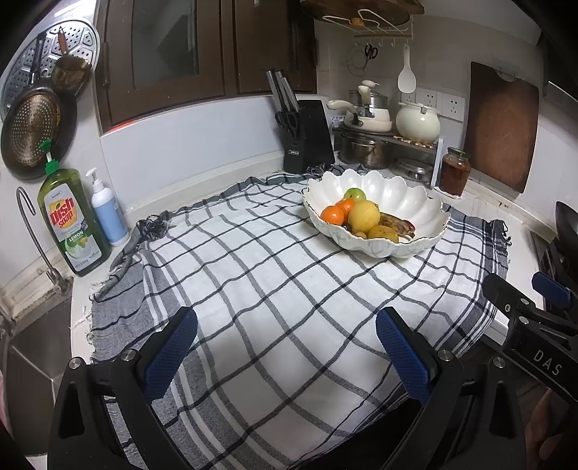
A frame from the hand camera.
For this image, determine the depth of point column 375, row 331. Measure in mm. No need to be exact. Point column 375, row 331 appears at a camera distance of 241 mm.
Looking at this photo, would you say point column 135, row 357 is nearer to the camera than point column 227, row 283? yes
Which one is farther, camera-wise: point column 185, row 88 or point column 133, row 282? When point column 185, row 88 and point column 133, row 282 are compared by camera distance, the farther is point column 185, row 88.
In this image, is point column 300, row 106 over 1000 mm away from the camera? no
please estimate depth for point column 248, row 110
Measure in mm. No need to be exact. Along the camera's viewing axis, point column 248, row 110 is 546 mm out.
